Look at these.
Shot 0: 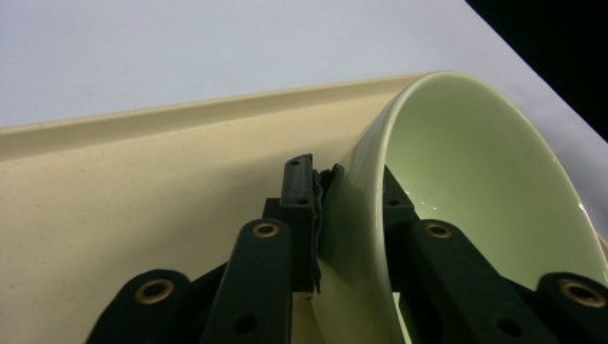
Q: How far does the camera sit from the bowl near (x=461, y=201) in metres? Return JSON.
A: {"answer_m": 0.141}
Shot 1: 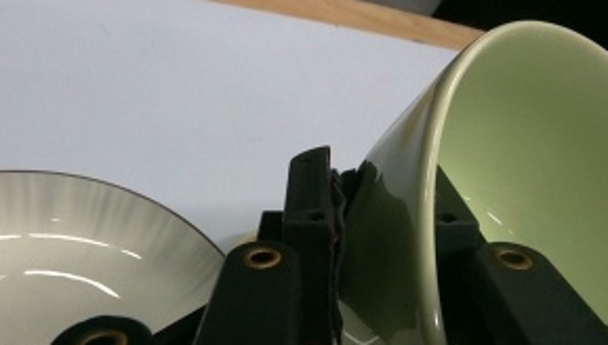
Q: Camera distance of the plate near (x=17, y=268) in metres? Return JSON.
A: {"answer_m": 0.195}
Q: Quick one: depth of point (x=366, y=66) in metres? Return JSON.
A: {"answer_m": 0.433}
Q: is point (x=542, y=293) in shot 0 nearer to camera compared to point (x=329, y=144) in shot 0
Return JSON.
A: {"answer": true}
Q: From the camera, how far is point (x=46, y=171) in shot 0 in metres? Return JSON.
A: {"answer_m": 0.127}
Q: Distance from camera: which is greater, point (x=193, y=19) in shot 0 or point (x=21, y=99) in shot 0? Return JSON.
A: {"answer": "point (x=193, y=19) in shot 0"}
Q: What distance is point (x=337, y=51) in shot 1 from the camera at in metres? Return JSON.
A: {"answer_m": 0.427}
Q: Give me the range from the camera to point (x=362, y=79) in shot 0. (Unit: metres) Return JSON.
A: {"answer_m": 0.255}
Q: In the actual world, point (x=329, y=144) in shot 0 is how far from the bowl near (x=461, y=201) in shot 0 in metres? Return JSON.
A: {"answer_m": 0.085}
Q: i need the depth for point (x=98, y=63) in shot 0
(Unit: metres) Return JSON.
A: {"answer_m": 0.168}
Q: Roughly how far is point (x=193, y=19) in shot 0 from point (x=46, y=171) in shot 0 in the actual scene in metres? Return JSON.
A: {"answer_m": 0.141}
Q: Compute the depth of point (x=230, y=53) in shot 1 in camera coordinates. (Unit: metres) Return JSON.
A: {"answer_m": 0.357}
